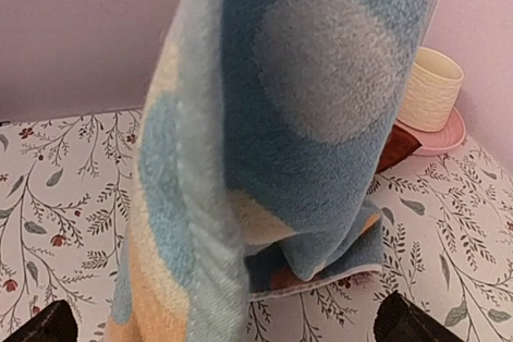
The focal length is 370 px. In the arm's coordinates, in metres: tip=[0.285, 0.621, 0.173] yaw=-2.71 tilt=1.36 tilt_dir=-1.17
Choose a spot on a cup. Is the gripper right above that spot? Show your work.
Cup: pixel (434, 85)
Going straight down, the gripper lands: below the image
Error right in the image ≈ 0.277 m
Error up in the image ≈ 0.319 m
Image right, in the arm's axes = (cos(yaw), sin(yaw)) = (cos(-2.71), sin(-2.71)) = (-0.908, -0.418)
Image up, in the arm's axes = (-sin(yaw), cos(yaw)) = (0.418, -0.908)
Move = error right × image right + error up × image up = 0.277 × (-0.908, -0.418) + 0.319 × (0.418, -0.908) = (-0.118, -0.405) m
Target = tip + move = (0.285, 0.621) + (-0.118, -0.405) = (0.167, 0.216) m
Distance to move = √((-0.118)² + (-0.405)²) = 0.422 m
Lined up (within 0.02 m)? 0.422 ≥ 0.02, so no
